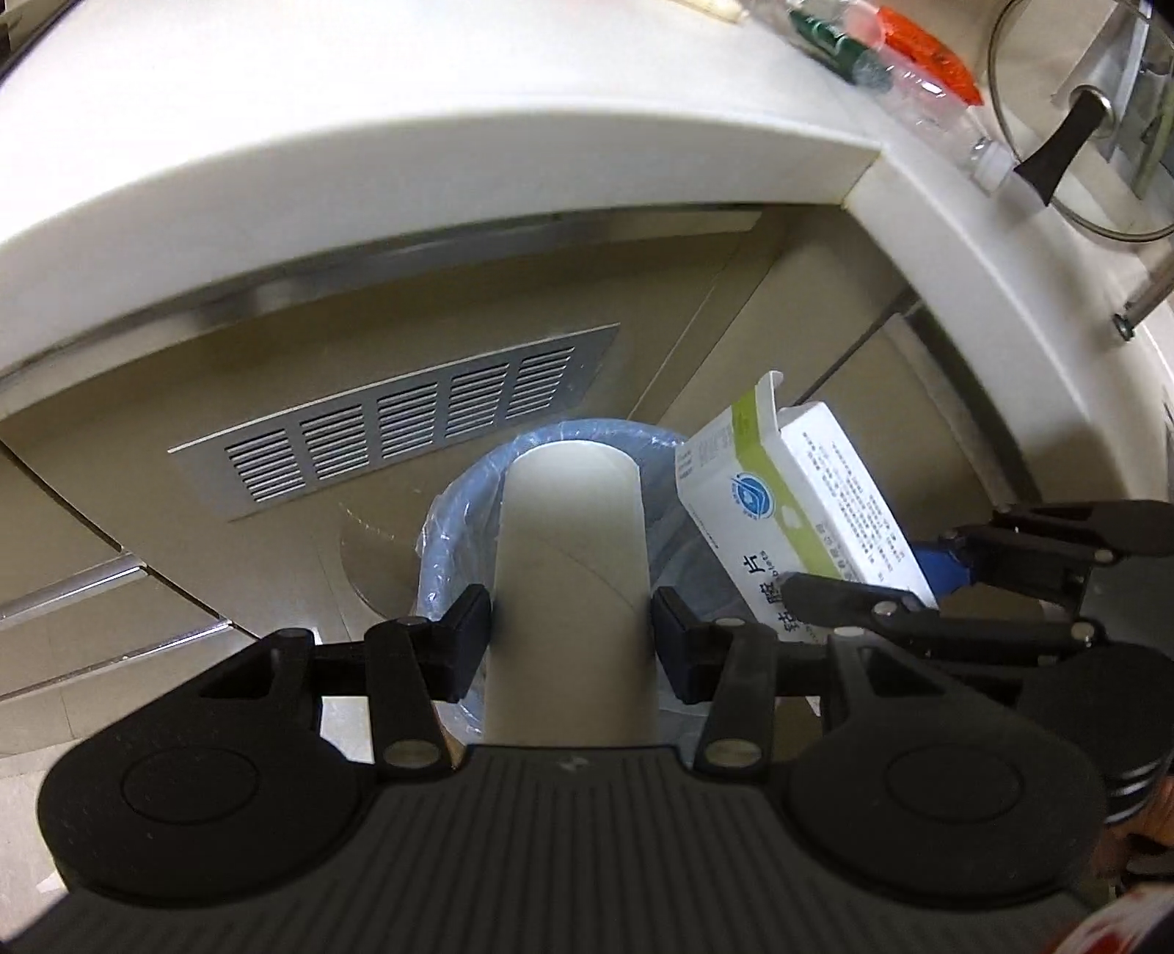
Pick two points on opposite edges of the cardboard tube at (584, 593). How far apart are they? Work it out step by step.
Actual size ≈ 4.2 cm
Edges: (494, 593), (649, 593)
Size in the image = 649 − 494 = 155 px
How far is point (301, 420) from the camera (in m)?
0.215
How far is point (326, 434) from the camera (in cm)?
23.4
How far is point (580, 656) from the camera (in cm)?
12.6
